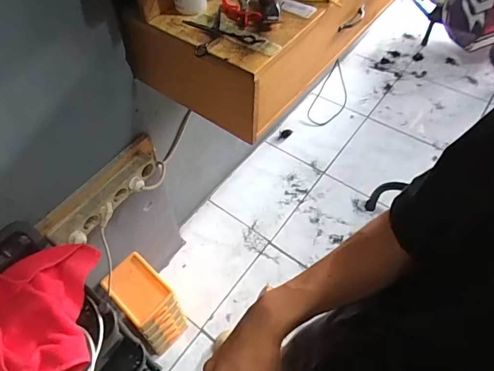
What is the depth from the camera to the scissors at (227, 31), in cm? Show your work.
Edge pixels: (183, 21), (269, 43)
True size across the line of sight ≈ 16.3 cm
Size in pixels = √((269 − 183)² + (43 − 21)²) = 89 px
Focal length ≈ 390 px
Depth = focal length × true size / size in pixels = 390 × 16.3 / 89 = 71.4 cm
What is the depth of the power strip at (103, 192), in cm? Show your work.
Edge pixels: (49, 241), (154, 152)
True size across the line of sight ≈ 30.7 cm
Size in pixels = √((154 − 49)² + (241 − 152)²) = 138 px
Depth = focal length × true size / size in pixels = 390 × 30.7 / 138 = 86.8 cm
